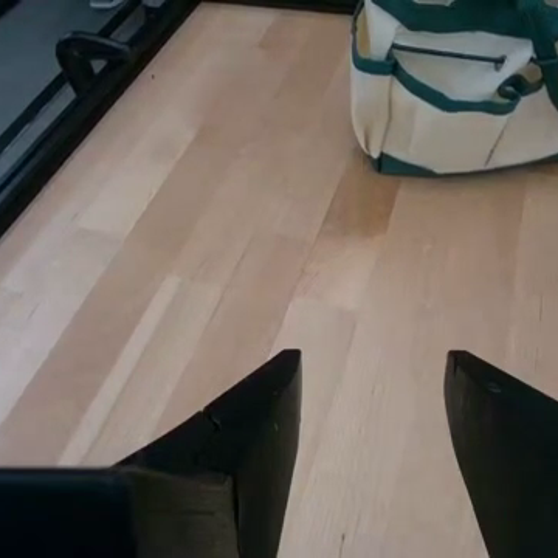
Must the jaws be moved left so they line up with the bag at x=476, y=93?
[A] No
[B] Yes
A
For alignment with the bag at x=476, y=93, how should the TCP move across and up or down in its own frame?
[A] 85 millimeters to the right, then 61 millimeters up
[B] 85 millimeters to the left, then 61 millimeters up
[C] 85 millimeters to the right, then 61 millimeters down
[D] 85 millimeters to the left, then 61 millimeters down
A
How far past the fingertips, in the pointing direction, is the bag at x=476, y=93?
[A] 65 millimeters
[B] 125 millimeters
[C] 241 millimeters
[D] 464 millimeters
C
